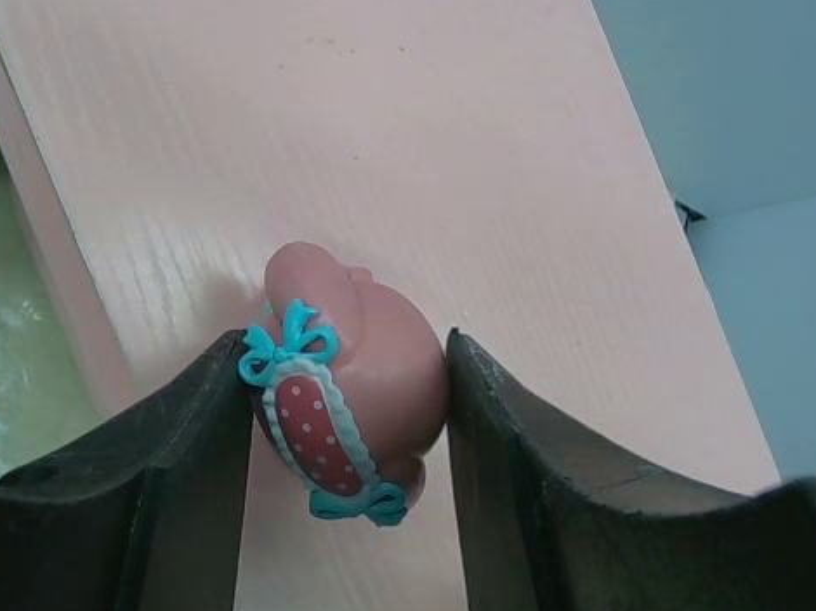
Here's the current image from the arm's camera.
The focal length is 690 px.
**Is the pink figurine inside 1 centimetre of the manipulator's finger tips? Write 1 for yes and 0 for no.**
0

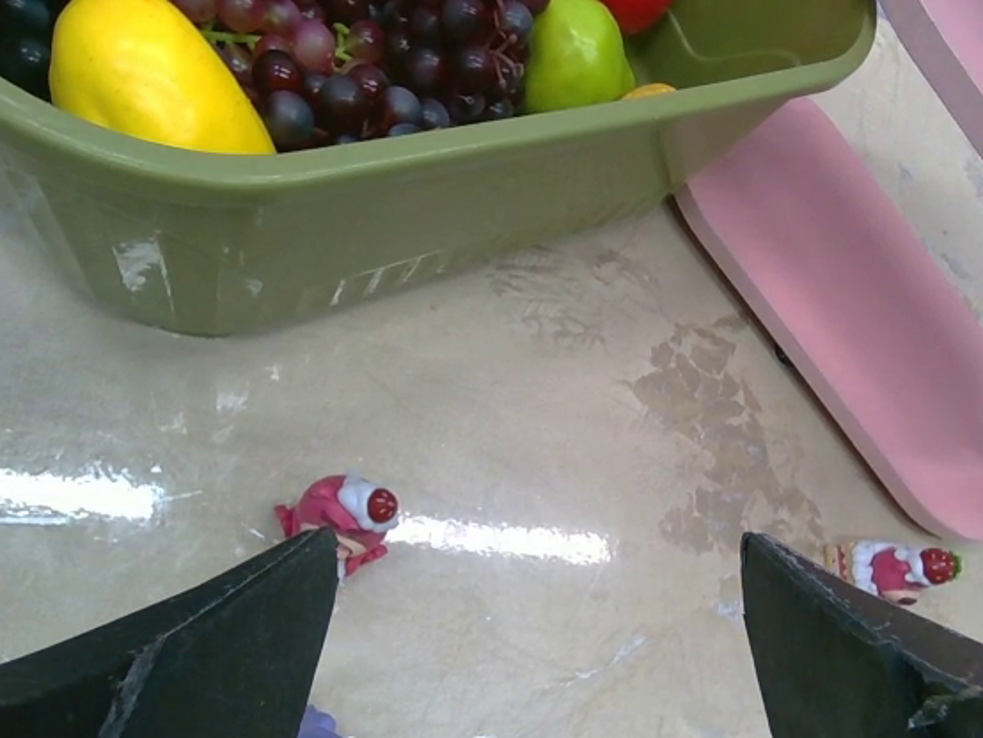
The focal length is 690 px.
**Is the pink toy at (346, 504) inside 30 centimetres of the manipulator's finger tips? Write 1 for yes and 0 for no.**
1

